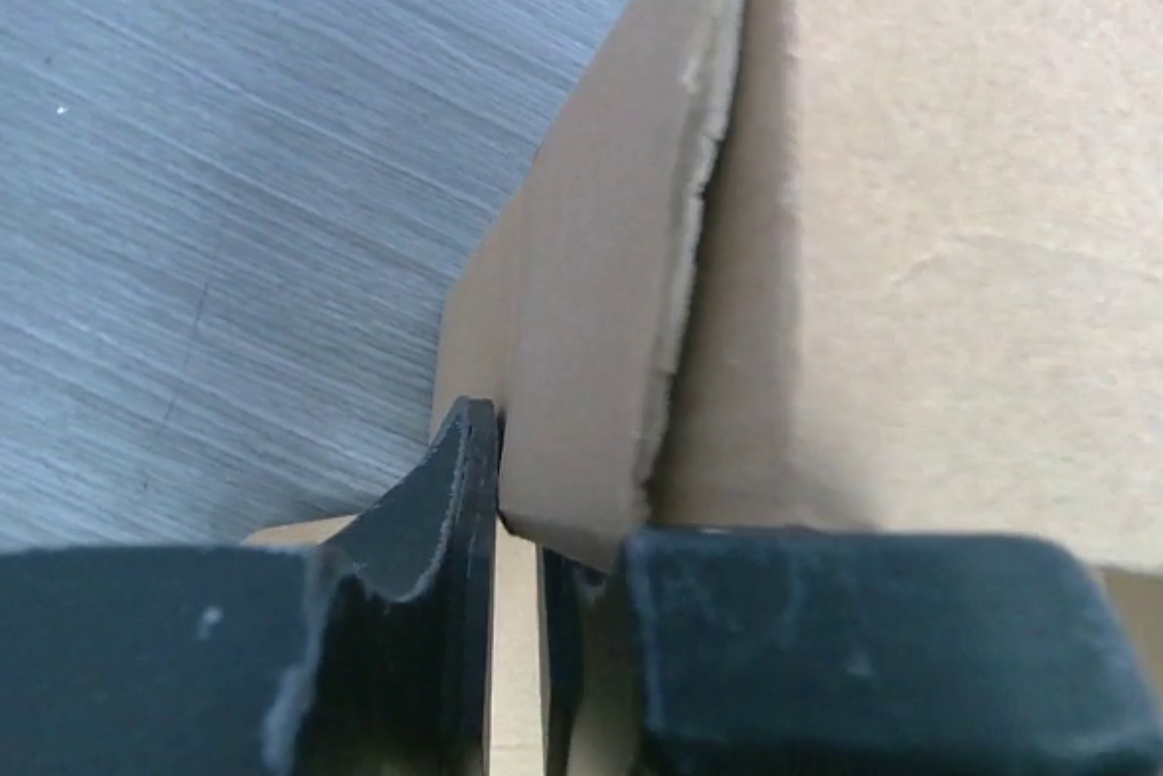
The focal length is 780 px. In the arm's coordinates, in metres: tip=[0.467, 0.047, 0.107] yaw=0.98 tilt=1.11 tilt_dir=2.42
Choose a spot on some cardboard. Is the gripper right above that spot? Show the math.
Cardboard: at (911, 295)
Where the gripper would land: (515, 425)
Offset right in the image ≈ 0.013 m
Offset up in the image ≈ 0.003 m
Image right, in the arm's axes = (cos(yaw), sin(yaw)) = (cos(0.98), sin(0.98)) = (0.557, 0.830)
Image up, in the arm's axes = (-sin(yaw), cos(yaw)) = (-0.830, 0.557)
Move = offset right × image right + offset up × image up = 0.013 × (0.557, 0.830) + 0.003 × (-0.830, 0.557) = (0.005, 0.012) m
New position = tip + move = (0.467, 0.047) + (0.005, 0.012) = (0.472, 0.059) m
Distance to move = √(0.005² + 0.012²) = 0.013 m
Lined up (within 0.02 m)? 0.013 < 0.02, so yes
